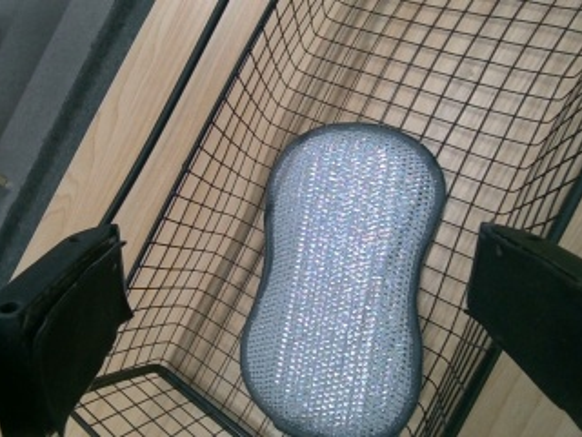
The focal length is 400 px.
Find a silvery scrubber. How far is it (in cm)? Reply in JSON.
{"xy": [348, 277], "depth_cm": 20.8}
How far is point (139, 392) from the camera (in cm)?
25.5
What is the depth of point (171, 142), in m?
0.291
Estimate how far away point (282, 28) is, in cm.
27.0
